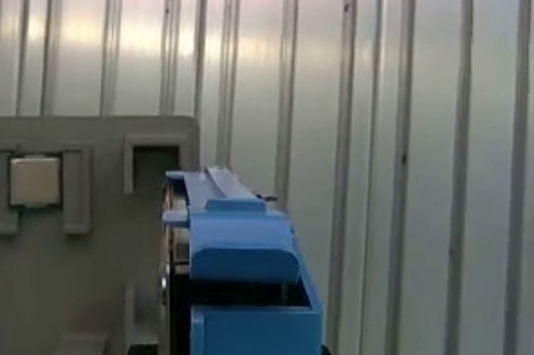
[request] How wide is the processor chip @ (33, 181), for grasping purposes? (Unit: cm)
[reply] 3.2cm.
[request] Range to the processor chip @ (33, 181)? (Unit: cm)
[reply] 46.2cm.
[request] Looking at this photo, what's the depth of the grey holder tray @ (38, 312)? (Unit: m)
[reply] 0.468m.
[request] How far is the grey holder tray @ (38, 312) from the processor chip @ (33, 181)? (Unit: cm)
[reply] 8.7cm.
